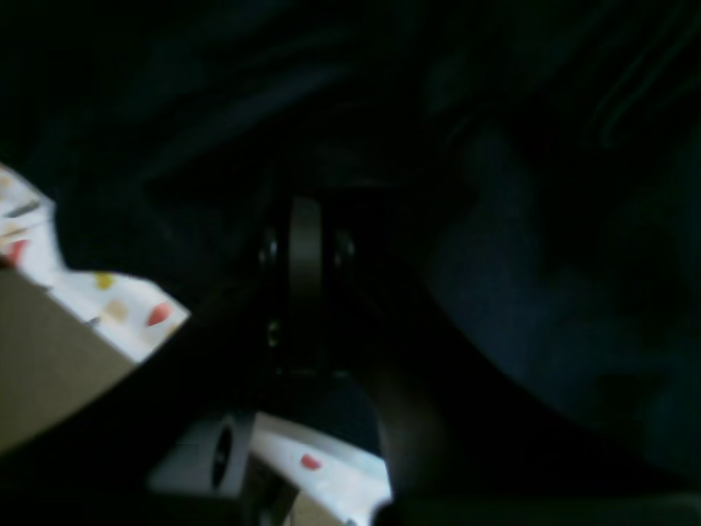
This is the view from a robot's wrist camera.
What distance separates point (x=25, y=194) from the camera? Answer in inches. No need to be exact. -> Point (x=25, y=194) sits about 7 in away.
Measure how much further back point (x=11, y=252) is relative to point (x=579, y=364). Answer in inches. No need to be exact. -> 2 in farther.
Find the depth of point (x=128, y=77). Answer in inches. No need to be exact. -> The camera is 5 in from point (x=128, y=77).
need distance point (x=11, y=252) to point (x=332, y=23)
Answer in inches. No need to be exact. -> Around 7 in, point to point.
